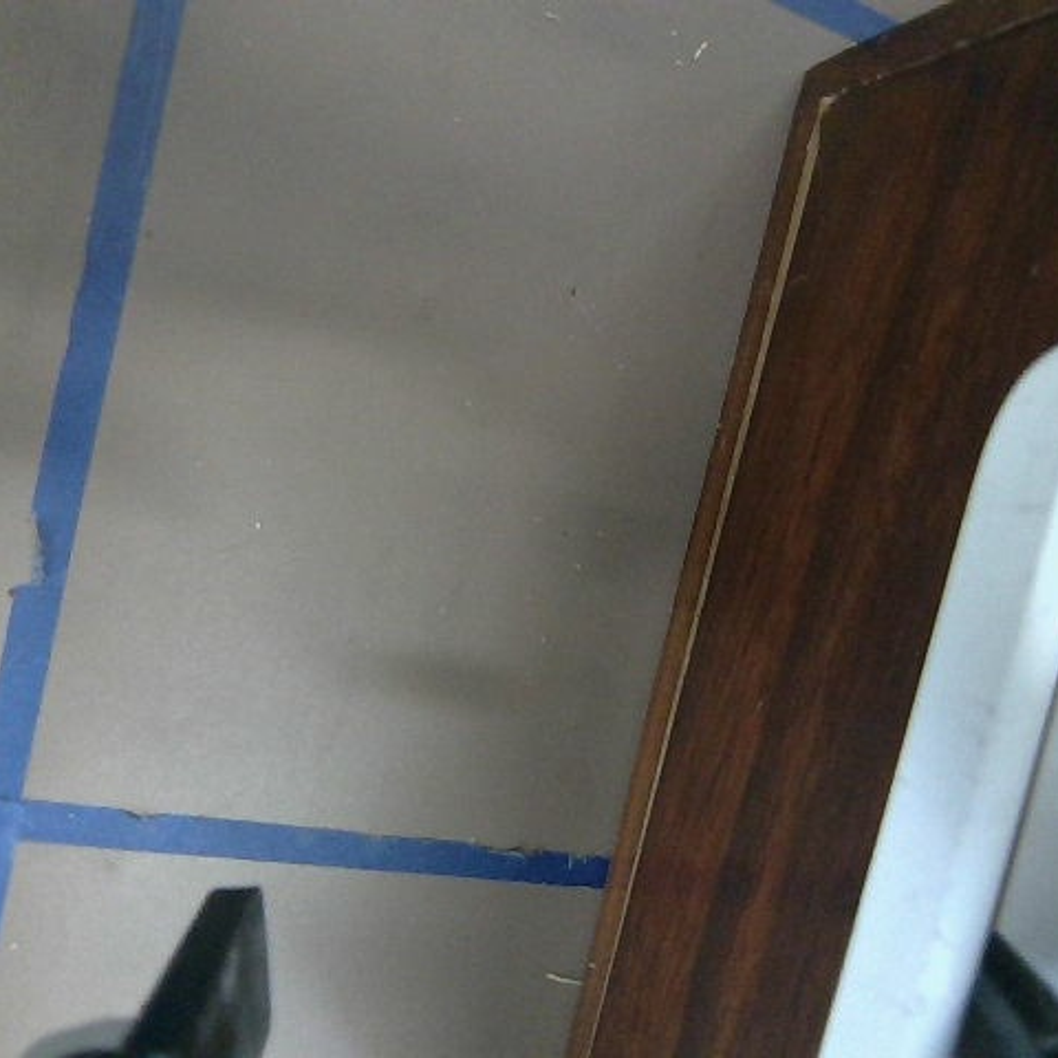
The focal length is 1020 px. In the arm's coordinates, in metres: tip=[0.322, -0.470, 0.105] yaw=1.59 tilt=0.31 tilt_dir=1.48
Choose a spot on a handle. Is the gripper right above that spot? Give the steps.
Handle: pixel (1019, 728)
Where the gripper would land: (413, 708)
Offset right in the image ≈ 0.031 m
Offset up in the image ≈ 0.042 m
Image right, in the arm's axes = (cos(yaw), sin(yaw)) = (cos(1.59), sin(1.59)) = (-0.019, 1.000)
Image up, in the arm's axes = (-sin(yaw), cos(yaw)) = (-1.000, -0.019)
Move = offset right * image right + offset up * image up = 0.031 * (-0.019, 1.000) + 0.042 * (-1.000, -0.019) = (-0.043, 0.030) m
Target = tip + move = (0.322, -0.470) + (-0.043, 0.030) = (0.279, -0.440) m
Length of the move = sqrt((-0.043)^2 + 0.030^2) = 0.052 m
Lined up (within 0.02 m)? 0.052 >= 0.02, so no
